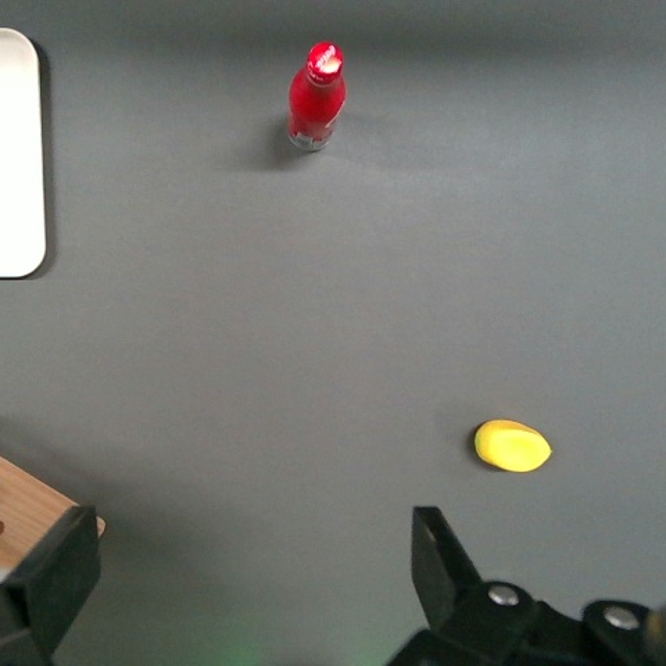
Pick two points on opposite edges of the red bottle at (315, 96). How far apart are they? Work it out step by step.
Actual span ≈ 5.2 cm
Endpoints: (289, 96), (344, 96)
Apparent span = 344 − 289 = 55 px
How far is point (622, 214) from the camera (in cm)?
62.2
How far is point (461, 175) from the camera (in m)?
0.61
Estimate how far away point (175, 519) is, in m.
0.64
